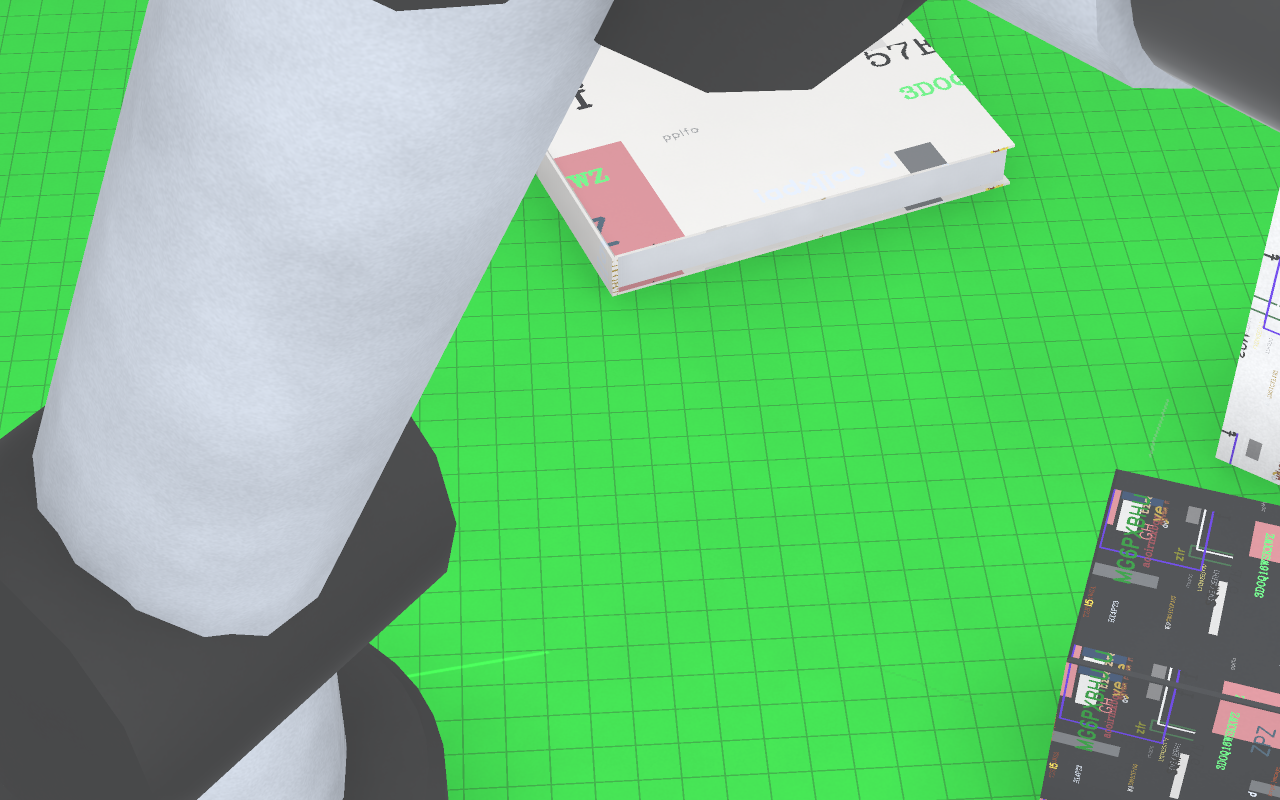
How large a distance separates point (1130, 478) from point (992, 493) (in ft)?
0.341

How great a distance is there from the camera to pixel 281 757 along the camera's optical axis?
1.767ft

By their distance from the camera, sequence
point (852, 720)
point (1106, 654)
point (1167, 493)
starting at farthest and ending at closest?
1. point (852, 720)
2. point (1167, 493)
3. point (1106, 654)

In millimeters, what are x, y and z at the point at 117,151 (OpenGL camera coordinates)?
(-85, 40, -396)

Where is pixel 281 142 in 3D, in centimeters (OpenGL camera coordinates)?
(-5.1, 3.7, -34.8)

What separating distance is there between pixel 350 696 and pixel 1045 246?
291 mm

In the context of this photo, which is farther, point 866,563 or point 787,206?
point 787,206

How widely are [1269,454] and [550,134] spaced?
0.381 meters

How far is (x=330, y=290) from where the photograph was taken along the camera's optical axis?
0.376 metres

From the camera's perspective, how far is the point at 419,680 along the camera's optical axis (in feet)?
2.119

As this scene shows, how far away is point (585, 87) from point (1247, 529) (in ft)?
1.003

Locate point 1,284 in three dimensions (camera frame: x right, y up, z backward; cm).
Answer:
(-19.8, 3.6, -75.8)

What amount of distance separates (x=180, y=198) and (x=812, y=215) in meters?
0.417

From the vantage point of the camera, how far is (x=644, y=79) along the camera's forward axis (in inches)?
31.74

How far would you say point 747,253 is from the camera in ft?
2.517

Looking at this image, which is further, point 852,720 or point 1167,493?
point 852,720

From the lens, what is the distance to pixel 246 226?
36.7 centimetres

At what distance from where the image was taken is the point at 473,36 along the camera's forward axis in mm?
324

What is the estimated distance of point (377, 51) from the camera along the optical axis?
0.327m

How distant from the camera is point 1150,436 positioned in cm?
71.1

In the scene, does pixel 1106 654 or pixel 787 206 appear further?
pixel 787 206

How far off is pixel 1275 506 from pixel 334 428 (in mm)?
266

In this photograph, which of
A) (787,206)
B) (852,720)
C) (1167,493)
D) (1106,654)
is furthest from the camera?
(787,206)
